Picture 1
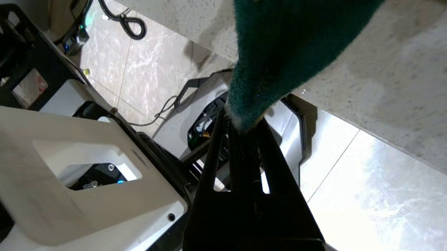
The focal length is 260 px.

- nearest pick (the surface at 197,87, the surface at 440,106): the surface at 440,106
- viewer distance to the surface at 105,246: 246mm
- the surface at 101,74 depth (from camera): 1535mm
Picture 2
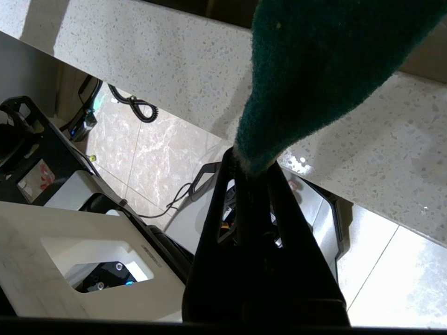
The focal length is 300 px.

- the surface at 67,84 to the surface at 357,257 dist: 1640mm
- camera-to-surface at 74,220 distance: 316mm
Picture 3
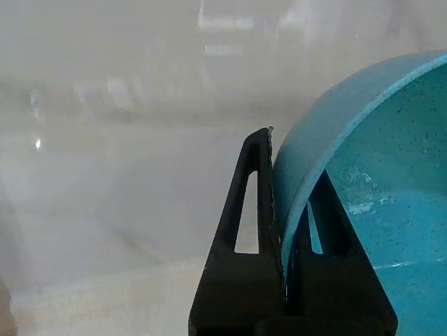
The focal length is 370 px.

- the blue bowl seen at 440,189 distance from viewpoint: 151mm
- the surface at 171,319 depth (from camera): 426mm
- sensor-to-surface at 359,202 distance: 154mm
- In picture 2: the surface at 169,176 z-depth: 1444mm
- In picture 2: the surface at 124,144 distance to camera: 1561mm
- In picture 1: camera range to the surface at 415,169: 998mm
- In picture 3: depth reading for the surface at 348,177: 147mm
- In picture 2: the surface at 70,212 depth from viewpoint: 325mm
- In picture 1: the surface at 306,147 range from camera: 1074mm
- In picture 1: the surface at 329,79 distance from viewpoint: 225mm
